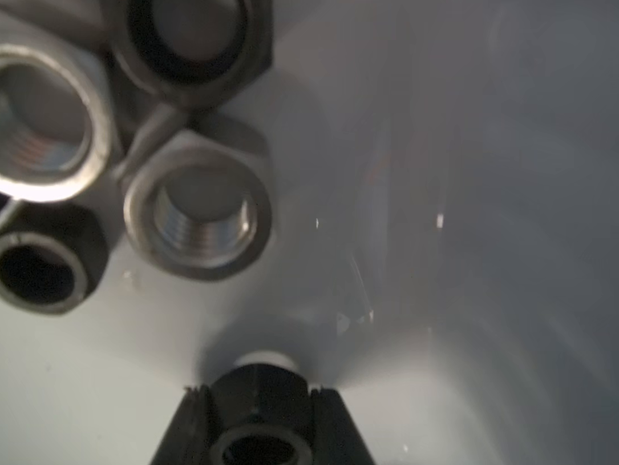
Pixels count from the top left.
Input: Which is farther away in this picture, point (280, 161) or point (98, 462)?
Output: point (98, 462)
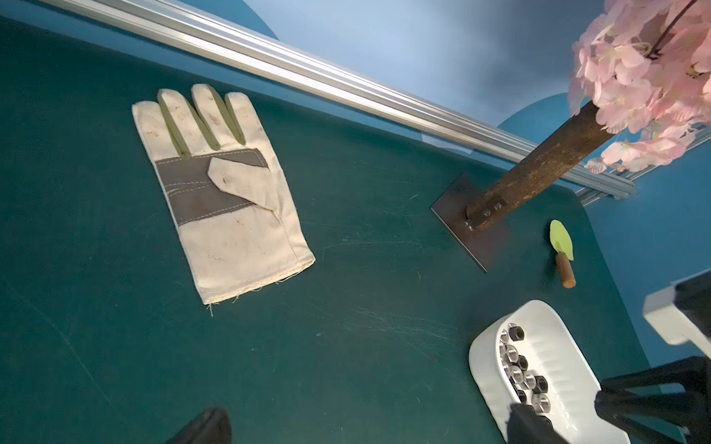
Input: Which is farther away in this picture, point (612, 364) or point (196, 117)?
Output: point (612, 364)
